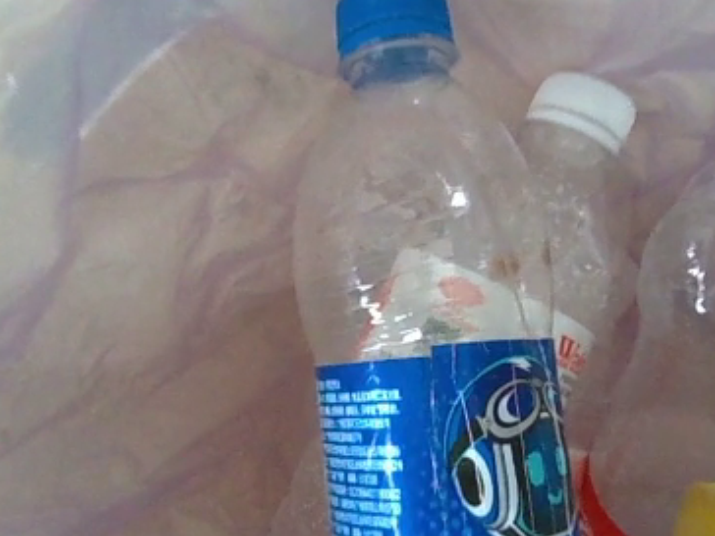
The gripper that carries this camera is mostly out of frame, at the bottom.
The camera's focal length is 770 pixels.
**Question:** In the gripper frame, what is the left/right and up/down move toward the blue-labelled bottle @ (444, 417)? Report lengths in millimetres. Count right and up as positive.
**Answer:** (29, -29)

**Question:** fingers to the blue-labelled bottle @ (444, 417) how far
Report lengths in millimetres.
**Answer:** 71

